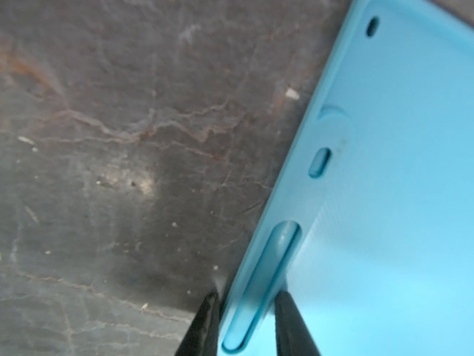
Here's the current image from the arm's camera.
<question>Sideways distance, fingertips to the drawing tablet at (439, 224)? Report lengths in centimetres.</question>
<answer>6.9 right</answer>
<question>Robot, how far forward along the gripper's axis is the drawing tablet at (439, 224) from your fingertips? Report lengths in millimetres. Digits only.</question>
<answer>6</answer>
